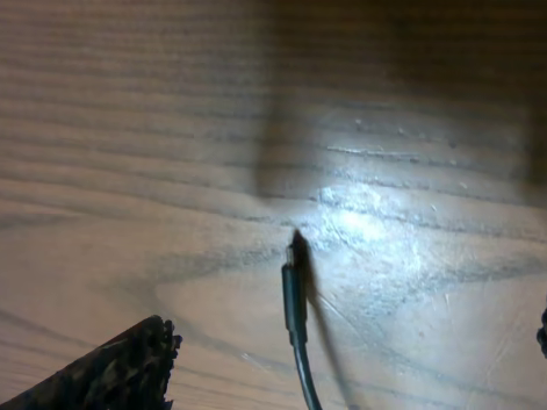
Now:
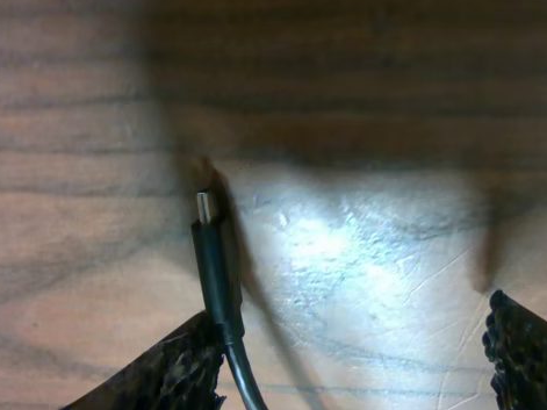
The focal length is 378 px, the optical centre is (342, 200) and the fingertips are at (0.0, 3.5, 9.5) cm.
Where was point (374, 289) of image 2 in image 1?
[425, 313]
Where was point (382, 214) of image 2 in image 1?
[438, 259]
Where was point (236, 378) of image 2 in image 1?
[299, 371]
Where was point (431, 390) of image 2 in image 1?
[458, 405]
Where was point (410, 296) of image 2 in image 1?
[451, 322]
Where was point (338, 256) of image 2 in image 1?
[403, 284]
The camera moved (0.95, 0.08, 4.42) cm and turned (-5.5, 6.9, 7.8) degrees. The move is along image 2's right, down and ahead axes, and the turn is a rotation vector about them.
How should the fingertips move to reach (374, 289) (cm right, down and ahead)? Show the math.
In image 1: (425, 313)
Lens distortion: small
With the camera's turn undone = (425, 313) rotated by (5.5, -6.9, -7.8) degrees = (389, 264)
Parallax in y = 264 − 289 = -25 px
Pixels from centre = 264 − 200 = 64 px
Depth = (focal length × move down − pixels from centre × move ahead) / parallax = (378 × 0.08 − 64 × 4.42) / (-25) = (30.24 − 282.88) / (-25) = -252.64 / (-25) = 10.1 cm
Right of the camera = (x − centre x) × depth / focal length = (374 − 342) × 10.1 / 378 = 0.9 cm
Down from the camera = (y − centre y) × depth / focal length = (289 − 200) × 10.1 / 378 = 2.4 cm
From the fingertips = (right, down, depth) − fingertips = (0.9, 2.4, 10.1) − (0.0, 3.5, 9.5) = (0.9, -1.1, 0.6) cm
Between the fingers? maybe
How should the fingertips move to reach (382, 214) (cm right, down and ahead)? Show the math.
In image 1: (438, 259)
Lens distortion: small
With the camera's turn undone = (438, 259) rotated by (5.5, -6.9, -7.8) degrees = (395, 211)
Parallax in x = 395 − 382 = 13 px
Pixels from centre = 395 − 342 = 53 px
Depth = (focal length × move right − pixels from centre × move ahead) / parallax = (378 × 0.95 − 53 × 4.42) / 13 = (359.1 − 234.26) / 13 = 124.84 / 13 = 9.6 cm
Right of the camera = (x − centre x) × depth / focal length = (382 − 342) × 9.6 / 378 = 1.0 cm
Down from the camera = (y − centre y) × depth / focal length = (214 − 200) × 9.6 / 378 = 0.4 cm
From the fingertips = (right, down, depth) − fingertips = (1.0, 0.4, 9.6) − (0.0, 3.5, 9.5) = (1.0, -3.1, 0.1) cm
Between the fingers? no
